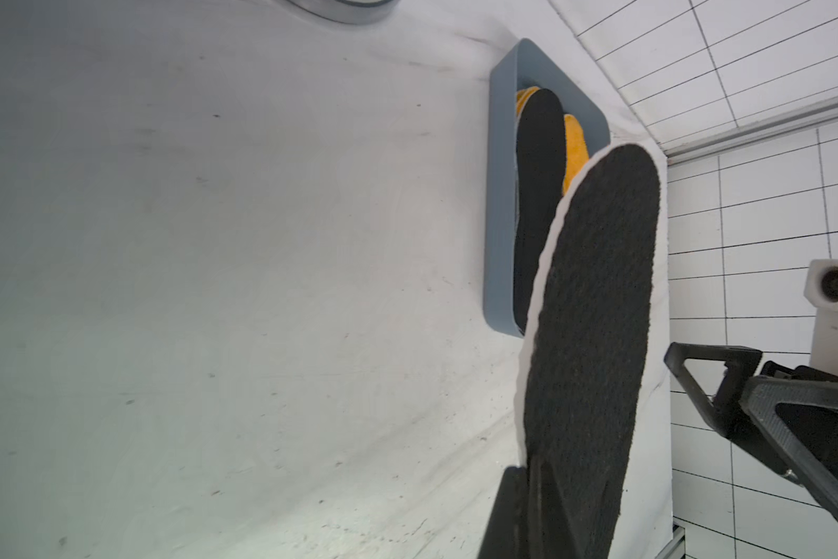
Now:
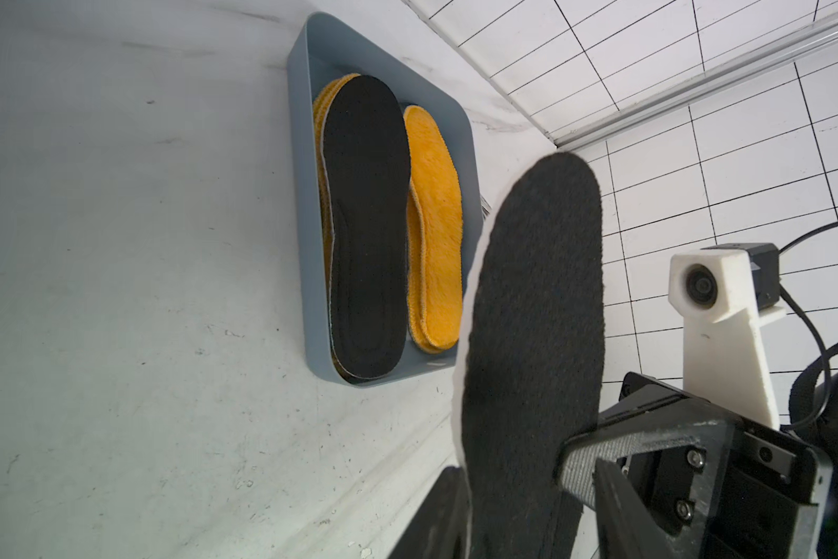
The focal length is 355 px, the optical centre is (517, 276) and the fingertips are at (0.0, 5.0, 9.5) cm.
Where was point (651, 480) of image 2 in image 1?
[819, 442]
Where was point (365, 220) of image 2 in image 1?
[535, 207]
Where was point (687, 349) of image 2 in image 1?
[817, 337]
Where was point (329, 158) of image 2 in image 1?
[519, 155]
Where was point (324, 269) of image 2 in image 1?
[513, 243]
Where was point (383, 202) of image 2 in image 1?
[546, 194]
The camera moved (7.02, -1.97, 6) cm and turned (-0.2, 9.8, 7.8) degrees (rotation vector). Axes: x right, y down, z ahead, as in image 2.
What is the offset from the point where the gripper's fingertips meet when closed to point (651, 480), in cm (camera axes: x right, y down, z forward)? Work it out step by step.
Match in image 1: (819, 442)
Lens distortion: small
Corrected for the turn = (819, 442) rotated by (0.2, -9.8, -7.8) degrees = (743, 387)
Shift in y = 387 − 480 = -93 px
Pixels from centre = 387 − 276 = 111 px
Depth = (focal length × move down − pixels from centre × move ahead) ÷ shift = (355 × (-1.97) − 111 × 6) ÷ (-93) = (-699.35 − 666) ÷ (-93) = -1365.35 ÷ (-93) = 14.7 cm
Right of the camera ≈ 5.5 cm
Down from the camera ≈ 7.9 cm
Offset = (right, down, depth) − fingertips = (5.5, 7.9, 14.7) − (0.0, 5.0, 9.5) = (5.5, 2.9, 5.2) cm
Between the fingers? no
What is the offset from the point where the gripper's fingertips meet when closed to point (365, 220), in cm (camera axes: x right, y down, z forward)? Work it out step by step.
Match in image 1: (535, 207)
Lens distortion: small
Corrected for the turn = (535, 207) rotated by (0.2, -9.8, -7.8) degrees = (464, 207)
Shift in x = 464 − 365 = 99 px
Pixels from centre = 464 − 517 = -53 px
Depth = (focal length × move right − pixels from centre × move ahead) ÷ shift = (355 × 7.02 − (-53) × 6) ÷ 99 = (2492.1 − (-318)) ÷ 99 = 2810.1 ÷ 99 = 28.4 cm
Right of the camera ≈ -12.2 cm
Down from the camera ≈ -4.2 cm
Offset = (right, down, depth) − fingertips = (-12.2, -4.2, 28.4) − (0.0, 5.0, 9.5) = (-12.2, -9.2, 18.9) cm
Between the fingers? no
